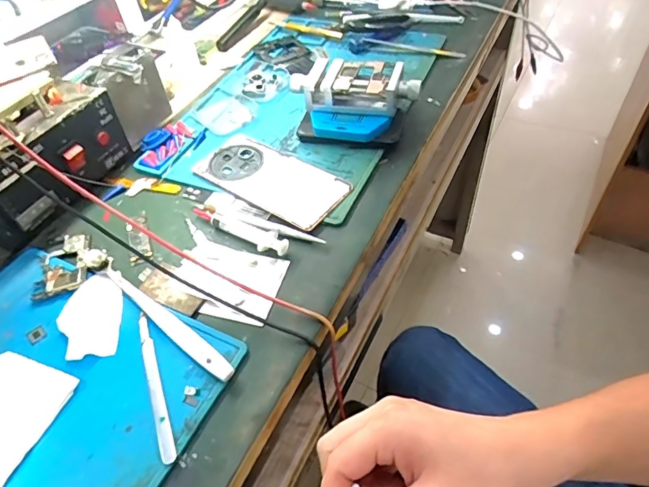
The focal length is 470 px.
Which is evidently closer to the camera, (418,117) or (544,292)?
(418,117)

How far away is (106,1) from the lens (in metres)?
0.668

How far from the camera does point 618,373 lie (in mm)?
1258

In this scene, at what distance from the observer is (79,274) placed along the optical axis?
40.6 cm

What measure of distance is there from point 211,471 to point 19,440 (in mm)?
136

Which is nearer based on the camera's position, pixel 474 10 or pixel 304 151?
pixel 304 151

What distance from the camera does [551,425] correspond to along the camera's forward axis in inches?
11.59

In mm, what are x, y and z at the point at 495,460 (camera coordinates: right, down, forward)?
(93, 119, 264)

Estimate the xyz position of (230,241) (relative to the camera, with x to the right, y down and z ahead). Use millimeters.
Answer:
(-86, -2, 427)

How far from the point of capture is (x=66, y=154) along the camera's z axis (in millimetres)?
443

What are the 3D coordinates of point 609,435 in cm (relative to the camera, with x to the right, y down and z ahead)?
(17.3, 11.7, 29.6)

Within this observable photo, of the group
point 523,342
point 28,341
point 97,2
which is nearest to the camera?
point 28,341

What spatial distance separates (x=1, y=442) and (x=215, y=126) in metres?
0.362

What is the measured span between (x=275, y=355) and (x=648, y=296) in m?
1.298

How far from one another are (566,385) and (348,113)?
1.110m

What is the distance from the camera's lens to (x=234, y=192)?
18.37 inches

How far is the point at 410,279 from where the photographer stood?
4.385 ft

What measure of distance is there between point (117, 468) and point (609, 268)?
1.339m

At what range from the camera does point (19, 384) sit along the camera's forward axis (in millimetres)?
344

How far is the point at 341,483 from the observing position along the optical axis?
27.6 centimetres

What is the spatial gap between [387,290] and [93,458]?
0.364m

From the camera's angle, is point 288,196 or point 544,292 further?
point 544,292

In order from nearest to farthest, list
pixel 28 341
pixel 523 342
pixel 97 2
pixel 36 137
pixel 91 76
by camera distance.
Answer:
pixel 28 341, pixel 36 137, pixel 91 76, pixel 97 2, pixel 523 342
